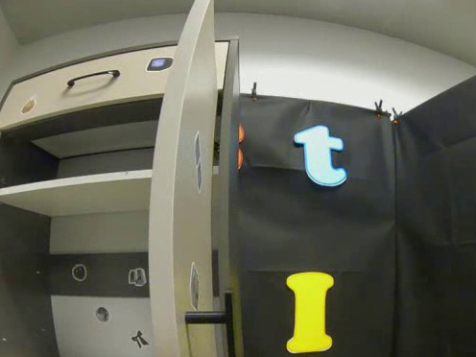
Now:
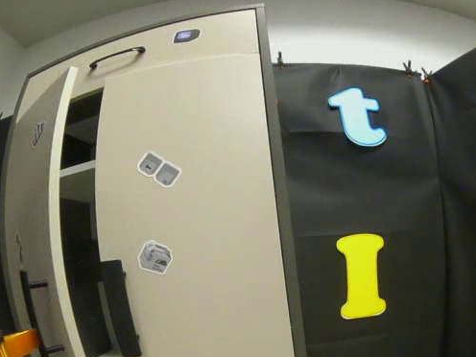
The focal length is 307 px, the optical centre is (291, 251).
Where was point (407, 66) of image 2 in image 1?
[378, 106]
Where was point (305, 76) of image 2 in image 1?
[275, 110]
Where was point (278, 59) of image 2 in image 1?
[252, 90]
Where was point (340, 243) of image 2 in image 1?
[290, 279]
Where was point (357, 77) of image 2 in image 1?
[326, 114]
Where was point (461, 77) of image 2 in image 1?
[429, 119]
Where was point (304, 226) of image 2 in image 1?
[256, 261]
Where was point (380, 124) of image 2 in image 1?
[342, 164]
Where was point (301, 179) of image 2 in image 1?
[258, 215]
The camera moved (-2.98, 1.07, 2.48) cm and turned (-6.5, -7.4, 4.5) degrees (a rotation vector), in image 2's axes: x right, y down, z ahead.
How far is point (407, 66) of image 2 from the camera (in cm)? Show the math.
In image 1: (378, 106)
Lens distortion: too large to triangulate
Depth by eye ≈ 112.2 cm
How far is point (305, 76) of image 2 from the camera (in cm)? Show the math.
In image 1: (275, 110)
Lens distortion: too large to triangulate
Depth by eye ≈ 101.7 cm
